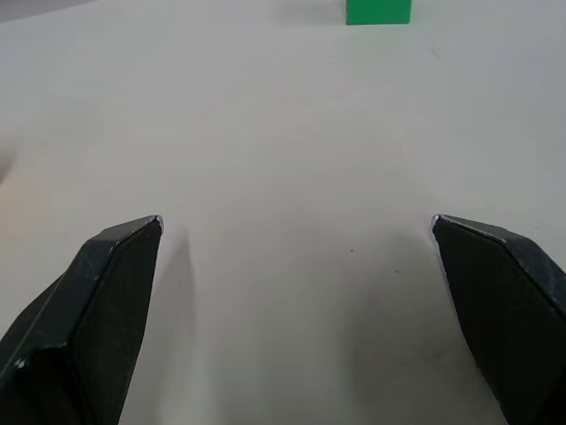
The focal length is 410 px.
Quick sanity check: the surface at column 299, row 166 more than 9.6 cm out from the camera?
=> yes
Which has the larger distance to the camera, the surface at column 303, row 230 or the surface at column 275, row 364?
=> the surface at column 303, row 230
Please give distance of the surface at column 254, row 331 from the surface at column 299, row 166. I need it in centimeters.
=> approximately 6.0 cm
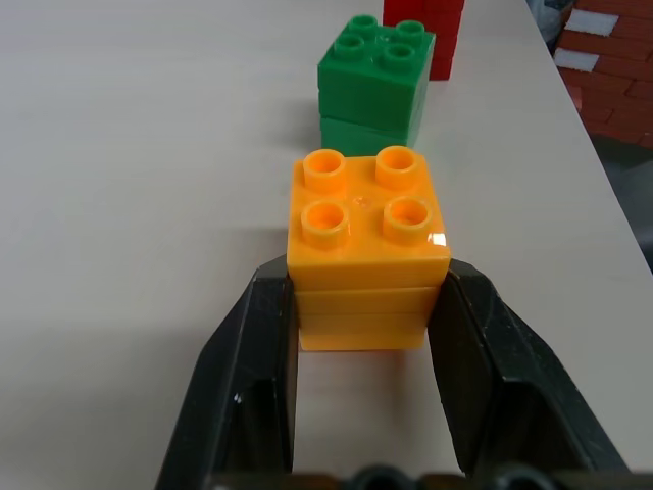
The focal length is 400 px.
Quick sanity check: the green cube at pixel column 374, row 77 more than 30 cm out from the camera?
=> no
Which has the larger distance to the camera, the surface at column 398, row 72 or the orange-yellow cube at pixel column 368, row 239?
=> the surface at column 398, row 72
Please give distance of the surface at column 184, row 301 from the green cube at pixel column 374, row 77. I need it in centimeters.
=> approximately 8.3 cm
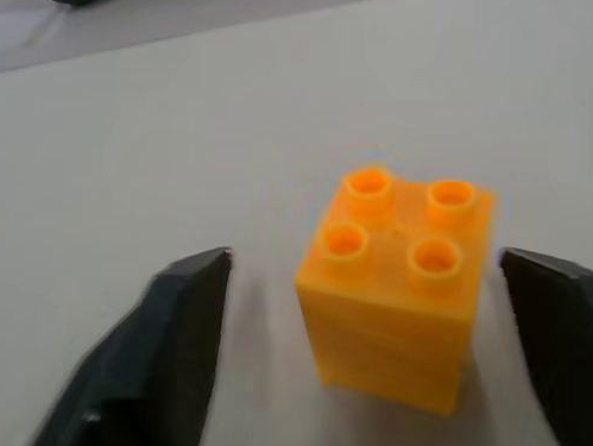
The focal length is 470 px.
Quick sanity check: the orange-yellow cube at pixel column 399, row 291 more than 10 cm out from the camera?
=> no
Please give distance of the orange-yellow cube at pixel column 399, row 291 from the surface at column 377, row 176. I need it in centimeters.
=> approximately 2.7 cm
